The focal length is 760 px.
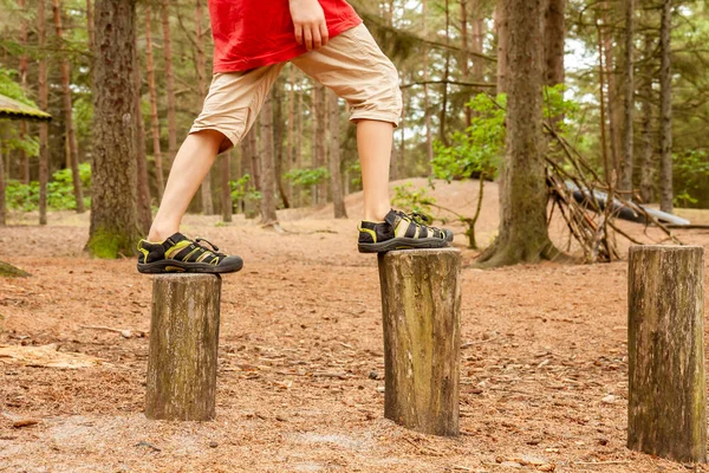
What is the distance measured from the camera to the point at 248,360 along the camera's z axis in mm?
4754

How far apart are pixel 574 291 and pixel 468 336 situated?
7.22ft

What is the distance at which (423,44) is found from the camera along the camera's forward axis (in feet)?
42.9

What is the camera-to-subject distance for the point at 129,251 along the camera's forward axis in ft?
31.3

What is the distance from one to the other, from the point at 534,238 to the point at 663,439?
6691 mm

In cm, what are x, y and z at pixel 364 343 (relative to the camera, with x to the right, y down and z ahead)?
(7, 78, 552)

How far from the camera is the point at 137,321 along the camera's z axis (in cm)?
568

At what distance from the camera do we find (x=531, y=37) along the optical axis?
30.7ft

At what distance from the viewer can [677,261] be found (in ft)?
9.72

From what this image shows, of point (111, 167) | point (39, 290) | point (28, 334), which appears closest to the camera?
point (28, 334)

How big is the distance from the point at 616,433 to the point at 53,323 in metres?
3.69

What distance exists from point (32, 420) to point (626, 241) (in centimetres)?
1224

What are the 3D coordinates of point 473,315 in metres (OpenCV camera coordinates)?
(1.03, 0.68, 6.62)

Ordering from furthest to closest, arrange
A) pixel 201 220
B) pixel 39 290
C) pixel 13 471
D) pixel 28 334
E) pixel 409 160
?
pixel 409 160 → pixel 201 220 → pixel 39 290 → pixel 28 334 → pixel 13 471

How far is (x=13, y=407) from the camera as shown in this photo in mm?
3105

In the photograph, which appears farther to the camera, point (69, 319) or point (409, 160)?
point (409, 160)

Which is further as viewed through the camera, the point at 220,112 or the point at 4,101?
the point at 4,101

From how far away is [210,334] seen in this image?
303cm

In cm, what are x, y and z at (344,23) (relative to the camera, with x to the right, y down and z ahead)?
(-4, -87, 309)

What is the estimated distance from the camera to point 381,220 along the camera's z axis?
315 centimetres

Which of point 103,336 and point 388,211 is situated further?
point 103,336

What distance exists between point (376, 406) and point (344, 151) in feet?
39.9

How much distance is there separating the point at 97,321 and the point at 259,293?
6.36ft
